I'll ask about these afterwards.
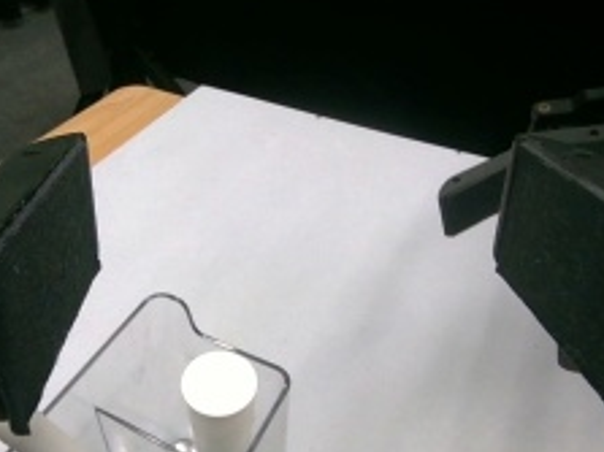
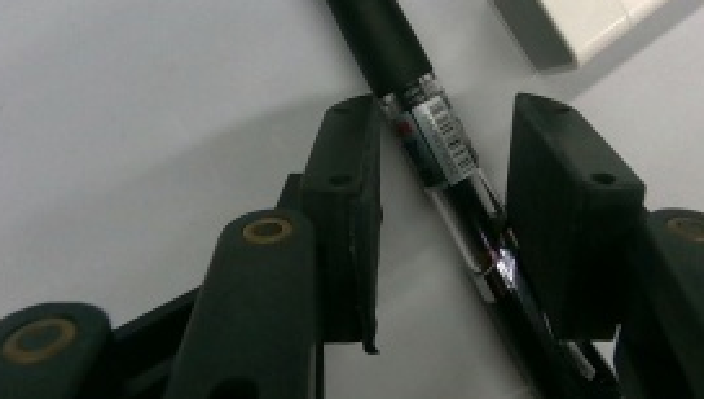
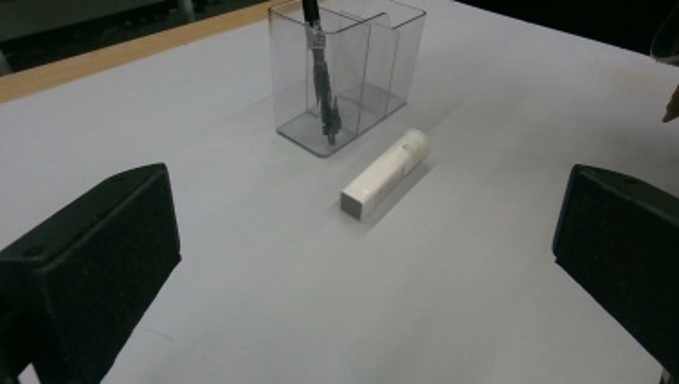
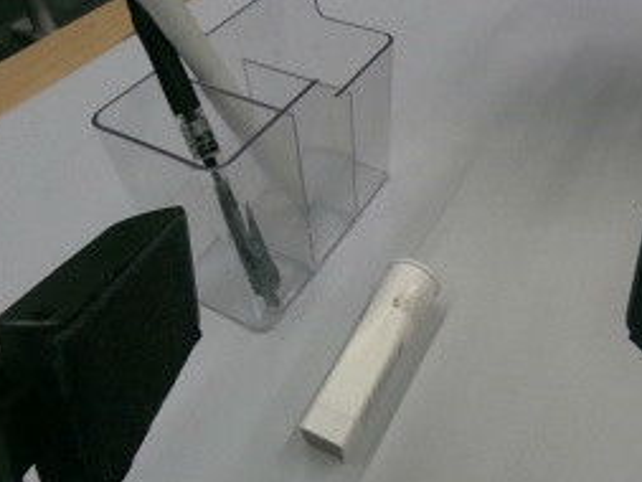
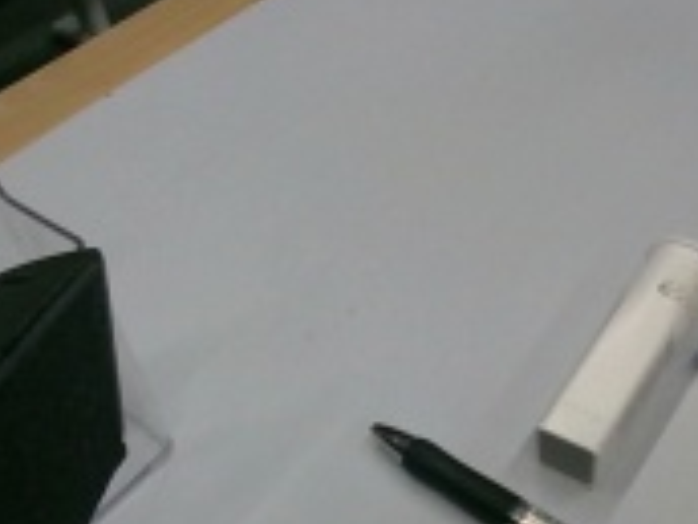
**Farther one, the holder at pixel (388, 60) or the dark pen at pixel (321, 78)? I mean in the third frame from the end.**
the holder

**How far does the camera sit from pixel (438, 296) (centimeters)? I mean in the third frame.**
22.7cm

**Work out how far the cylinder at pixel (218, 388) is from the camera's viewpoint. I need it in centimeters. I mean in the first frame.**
20.8cm

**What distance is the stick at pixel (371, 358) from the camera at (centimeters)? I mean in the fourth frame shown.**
22.1cm

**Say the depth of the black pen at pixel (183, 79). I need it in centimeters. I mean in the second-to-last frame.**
22.2cm

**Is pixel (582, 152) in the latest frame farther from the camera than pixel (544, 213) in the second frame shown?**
yes

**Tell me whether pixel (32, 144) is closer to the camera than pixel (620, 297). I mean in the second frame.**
no

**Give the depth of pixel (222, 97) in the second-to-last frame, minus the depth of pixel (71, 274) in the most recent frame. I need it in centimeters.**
12.6cm

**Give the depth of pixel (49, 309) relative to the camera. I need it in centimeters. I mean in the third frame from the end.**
5.4cm

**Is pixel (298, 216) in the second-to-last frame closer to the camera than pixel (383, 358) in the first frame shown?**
yes

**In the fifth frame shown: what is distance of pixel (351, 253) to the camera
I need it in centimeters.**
34.9cm

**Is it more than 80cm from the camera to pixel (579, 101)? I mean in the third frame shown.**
no

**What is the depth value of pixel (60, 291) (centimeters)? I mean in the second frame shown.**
10.3cm

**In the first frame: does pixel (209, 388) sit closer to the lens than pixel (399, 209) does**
yes

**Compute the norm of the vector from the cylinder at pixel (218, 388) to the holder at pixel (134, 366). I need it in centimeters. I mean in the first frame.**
4.1cm

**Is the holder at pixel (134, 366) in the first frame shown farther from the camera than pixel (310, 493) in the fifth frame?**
no

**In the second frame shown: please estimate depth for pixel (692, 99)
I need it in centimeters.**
11.0cm

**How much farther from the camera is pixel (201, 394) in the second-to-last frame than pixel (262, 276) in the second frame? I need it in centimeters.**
18.0cm

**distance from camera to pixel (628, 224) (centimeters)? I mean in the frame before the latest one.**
28.1cm

